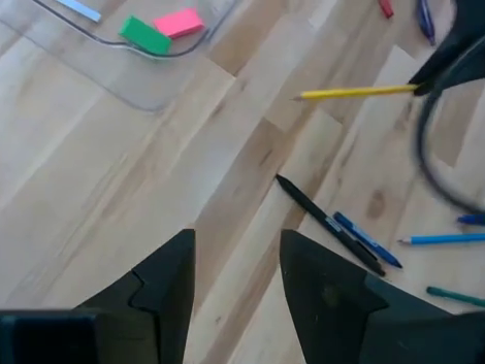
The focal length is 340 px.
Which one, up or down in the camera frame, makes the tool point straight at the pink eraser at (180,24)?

up

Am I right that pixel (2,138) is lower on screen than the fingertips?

no

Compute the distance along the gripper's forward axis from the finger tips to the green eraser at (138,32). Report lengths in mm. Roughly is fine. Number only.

251

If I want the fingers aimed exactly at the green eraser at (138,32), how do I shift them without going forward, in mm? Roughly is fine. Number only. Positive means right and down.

(-82, -87)

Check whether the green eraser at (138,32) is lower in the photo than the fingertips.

no

